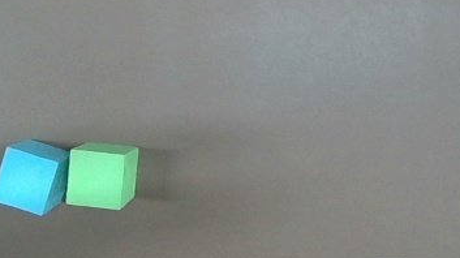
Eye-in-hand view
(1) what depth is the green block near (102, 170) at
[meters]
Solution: 0.538m
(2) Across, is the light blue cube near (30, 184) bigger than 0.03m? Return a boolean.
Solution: true
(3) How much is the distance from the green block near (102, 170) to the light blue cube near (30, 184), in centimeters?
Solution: 7.9cm
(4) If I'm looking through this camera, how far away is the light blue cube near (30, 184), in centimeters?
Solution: 53.9cm
